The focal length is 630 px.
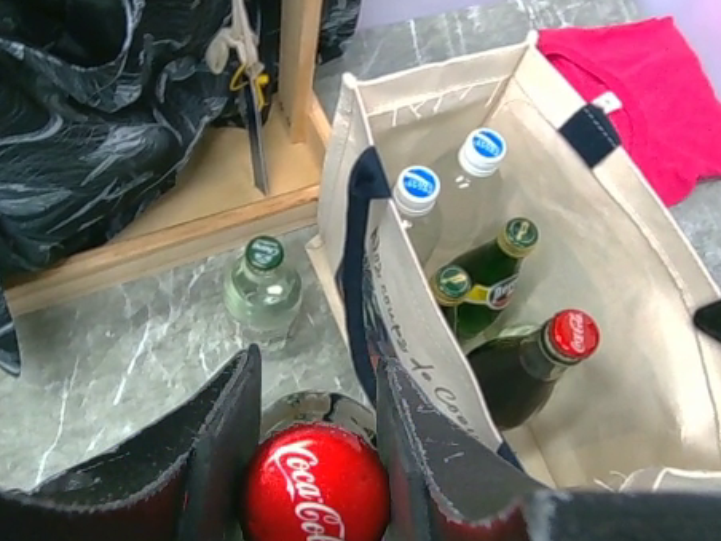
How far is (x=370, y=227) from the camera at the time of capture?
431 mm

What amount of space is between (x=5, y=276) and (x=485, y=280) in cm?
40.3

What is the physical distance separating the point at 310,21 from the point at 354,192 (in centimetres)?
22.8

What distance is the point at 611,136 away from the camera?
0.42m

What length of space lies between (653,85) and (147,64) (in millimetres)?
622

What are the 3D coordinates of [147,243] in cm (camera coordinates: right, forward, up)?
(-19.3, 56.2, 2.4)

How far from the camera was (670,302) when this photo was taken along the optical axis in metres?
0.42

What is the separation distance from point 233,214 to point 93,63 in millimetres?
253

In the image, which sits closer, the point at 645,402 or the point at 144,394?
the point at 645,402

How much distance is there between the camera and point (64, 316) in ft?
1.88

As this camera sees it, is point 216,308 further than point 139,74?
Yes

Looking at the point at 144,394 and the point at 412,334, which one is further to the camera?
the point at 144,394

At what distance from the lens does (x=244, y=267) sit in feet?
1.50

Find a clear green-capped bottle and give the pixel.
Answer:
(262, 284)

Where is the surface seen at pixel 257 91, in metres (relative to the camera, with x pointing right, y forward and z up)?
(-0.095, 0.579, 0.164)

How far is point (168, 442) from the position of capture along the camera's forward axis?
0.286 ft

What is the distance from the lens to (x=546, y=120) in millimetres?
453

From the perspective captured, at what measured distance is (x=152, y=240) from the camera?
1.851 ft
